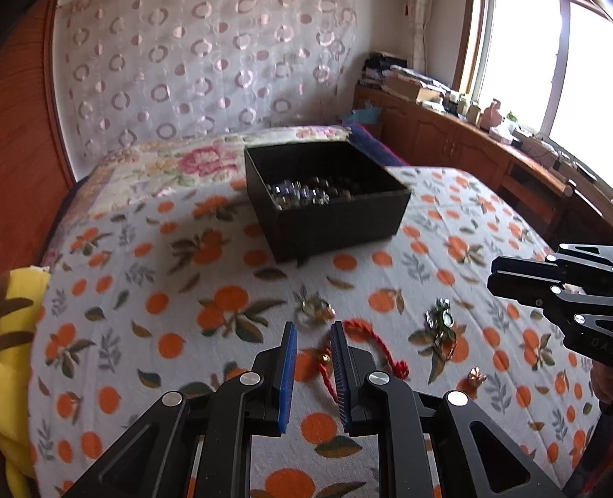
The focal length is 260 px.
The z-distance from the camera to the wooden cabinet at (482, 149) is 107.5 cm.
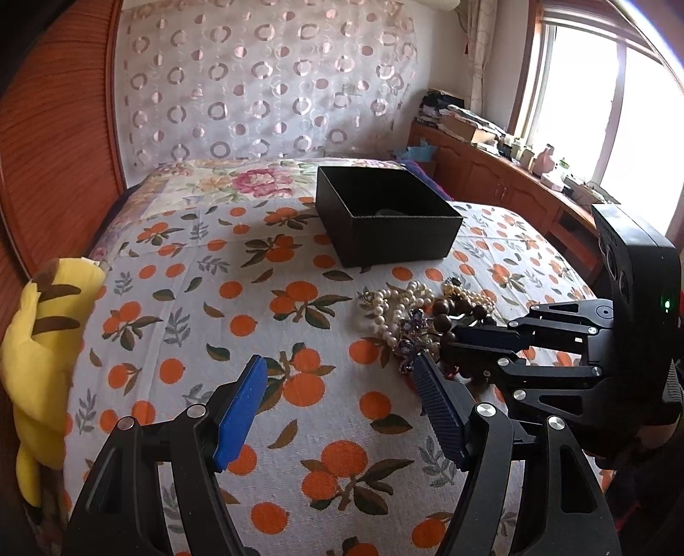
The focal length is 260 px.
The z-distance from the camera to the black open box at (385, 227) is 22.6 cm.
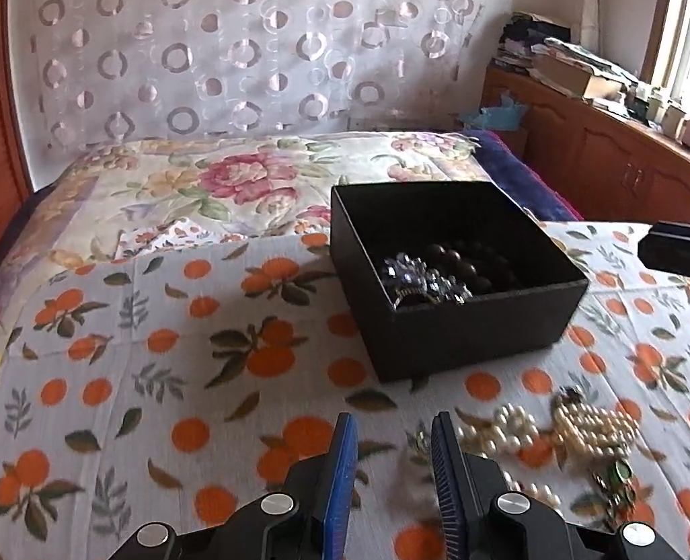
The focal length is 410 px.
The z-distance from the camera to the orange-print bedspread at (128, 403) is 20.2 cm.
